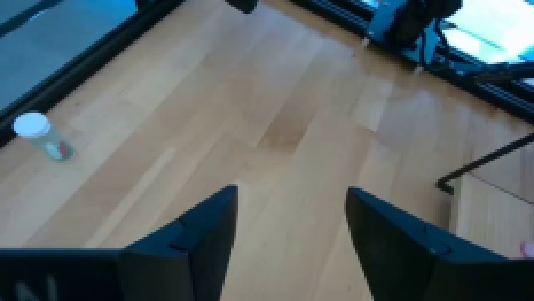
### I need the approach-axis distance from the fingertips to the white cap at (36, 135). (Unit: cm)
The white cap at (36, 135) is 15.0 centimetres ahead.

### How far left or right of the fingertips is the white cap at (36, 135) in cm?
From here, 23.5 centimetres to the left.

